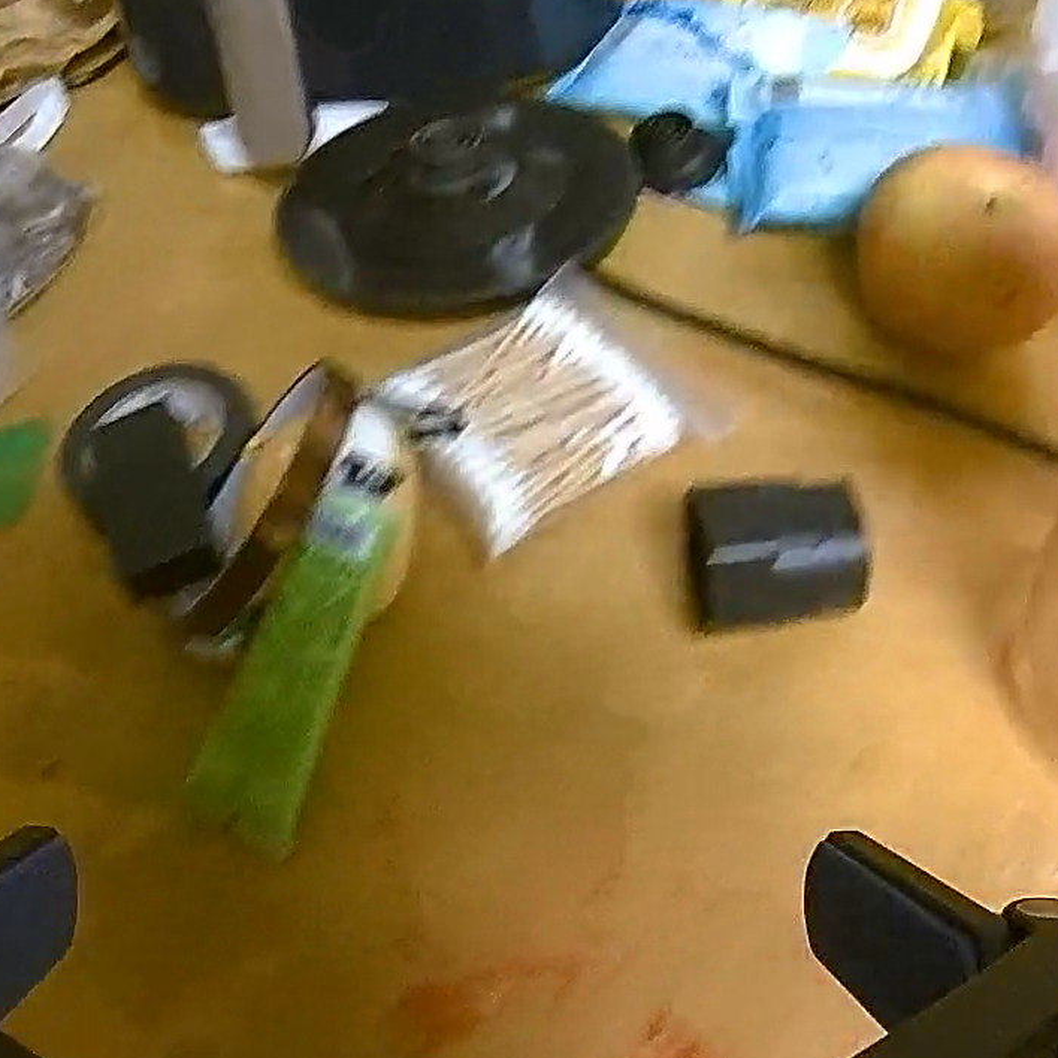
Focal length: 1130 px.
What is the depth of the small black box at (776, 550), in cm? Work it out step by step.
Actual size ≈ 3.9 cm
Opposite edges: (770, 481), (783, 625)
Size in the image = √((783 − 770)² + (625 − 481)²) = 145 px
Distance from the camera = focal length × actual size / size in the image = 1130 × 3.9 / 145 = 30.4 cm
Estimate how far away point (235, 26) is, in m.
0.412
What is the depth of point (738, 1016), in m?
0.250
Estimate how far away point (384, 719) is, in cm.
31.7
